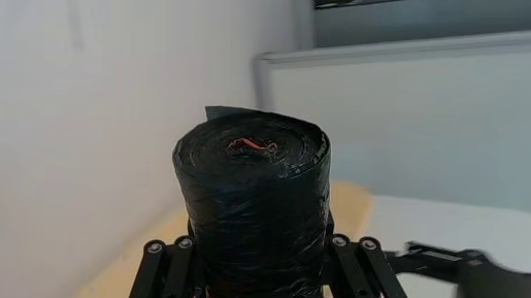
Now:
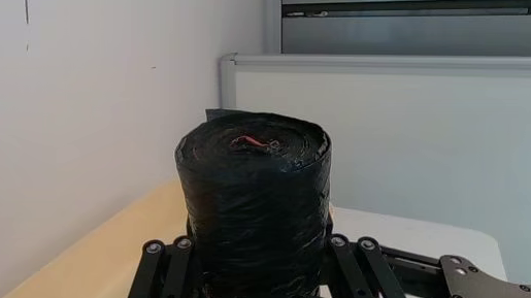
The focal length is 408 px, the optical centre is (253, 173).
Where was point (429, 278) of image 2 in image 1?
moved
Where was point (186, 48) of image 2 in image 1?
[222, 54]
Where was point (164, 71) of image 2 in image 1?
[203, 78]
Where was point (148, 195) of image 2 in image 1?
hidden
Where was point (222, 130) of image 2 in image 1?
on the gripper
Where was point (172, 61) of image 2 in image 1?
[210, 67]
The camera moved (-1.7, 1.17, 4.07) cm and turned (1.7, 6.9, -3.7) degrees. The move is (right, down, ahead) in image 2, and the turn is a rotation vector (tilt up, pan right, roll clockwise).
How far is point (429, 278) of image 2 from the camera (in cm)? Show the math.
In image 1: it moved, so can't triangulate
Depth ≈ 17.9 cm
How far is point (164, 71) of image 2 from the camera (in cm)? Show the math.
In image 1: (203, 78)
Lens distortion: small
Corrected for the turn = (203, 78) rotated by (-1.7, -6.9, 3.7) degrees = (159, 84)
Parallax in y = 84 - 71 = 13 px
Pixels from centre = 84 - 173 = -89 px
Depth = (focal length · move down - pixels from centre · move ahead) / parallax = (408 · 1.17 - (-89) · 4.07) / 13 = (477.36 - (-362.23)) / 13 = 839.59 / 13 = 64.6 cm
